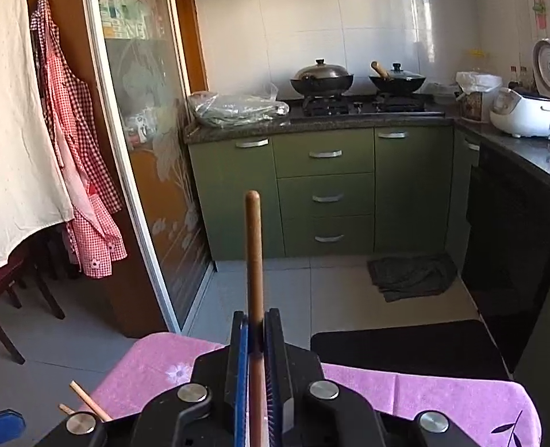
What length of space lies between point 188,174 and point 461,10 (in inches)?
75.73

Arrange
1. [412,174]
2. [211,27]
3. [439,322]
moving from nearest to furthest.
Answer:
[439,322], [412,174], [211,27]

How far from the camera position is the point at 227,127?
164.9 cm

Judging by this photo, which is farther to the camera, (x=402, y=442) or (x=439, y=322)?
(x=439, y=322)

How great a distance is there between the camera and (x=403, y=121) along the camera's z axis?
150.3 cm

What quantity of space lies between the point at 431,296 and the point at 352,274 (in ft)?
1.459

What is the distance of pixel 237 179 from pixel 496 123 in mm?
1208

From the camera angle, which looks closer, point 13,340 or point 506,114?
point 506,114

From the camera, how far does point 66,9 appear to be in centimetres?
88.0

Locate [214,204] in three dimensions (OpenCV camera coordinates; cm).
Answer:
(-30.8, -9.6, 177.8)

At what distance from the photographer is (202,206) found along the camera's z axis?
1778 mm

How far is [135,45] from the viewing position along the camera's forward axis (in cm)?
118.9

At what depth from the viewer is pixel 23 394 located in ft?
3.868

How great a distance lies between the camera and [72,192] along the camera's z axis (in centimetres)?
102.5

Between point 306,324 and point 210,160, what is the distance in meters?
0.888

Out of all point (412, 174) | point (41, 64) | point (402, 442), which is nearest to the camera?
point (402, 442)

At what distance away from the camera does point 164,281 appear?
1.316 m

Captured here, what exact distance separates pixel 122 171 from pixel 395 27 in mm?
1715

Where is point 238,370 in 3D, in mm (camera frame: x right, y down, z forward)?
(-9, 40, 90)

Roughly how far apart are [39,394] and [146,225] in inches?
37.81

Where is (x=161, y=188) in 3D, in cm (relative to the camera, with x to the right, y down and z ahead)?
(-46.2, -14.8, 139.7)

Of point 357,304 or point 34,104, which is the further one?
point 357,304

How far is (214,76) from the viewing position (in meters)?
1.980
